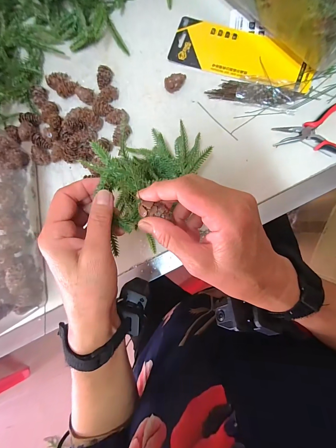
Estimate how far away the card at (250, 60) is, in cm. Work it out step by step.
Endpoints: (173, 39), (313, 72)
True span ≈ 22.2 cm
Apparent span = sqrt((313 - 173)^2 + (72 - 39)^2) = 144 px
Focal length ≈ 230 px
Distance = focal length * true span / apparent span = 230 * 22.2 / 144 = 35.5 cm
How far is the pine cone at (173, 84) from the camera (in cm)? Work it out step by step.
Endpoints: (164, 81), (185, 81)
True span ≈ 3.3 cm
Apparent span = 185 - 164 = 21 px
Distance = focal length * true span / apparent span = 230 * 3.3 / 21 = 36.1 cm
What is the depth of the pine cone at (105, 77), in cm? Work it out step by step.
Endpoints: (101, 65), (101, 89)
True span ≈ 4.0 cm
Apparent span = 89 - 65 = 24 px
Distance = focal length * true span / apparent span = 230 * 4.0 / 24 = 38.3 cm
